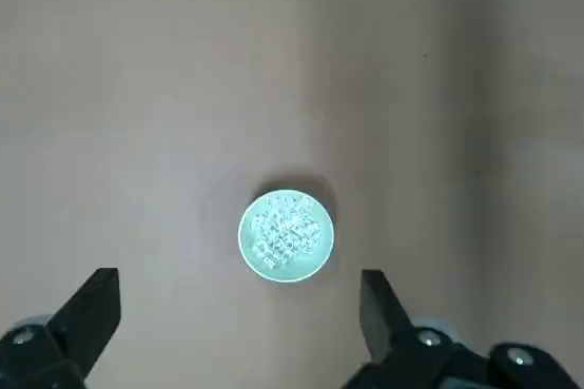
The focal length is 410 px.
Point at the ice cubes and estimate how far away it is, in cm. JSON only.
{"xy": [286, 231], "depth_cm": 61.1}
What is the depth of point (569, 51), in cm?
60.7
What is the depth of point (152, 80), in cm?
61.5
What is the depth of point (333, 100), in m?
0.616
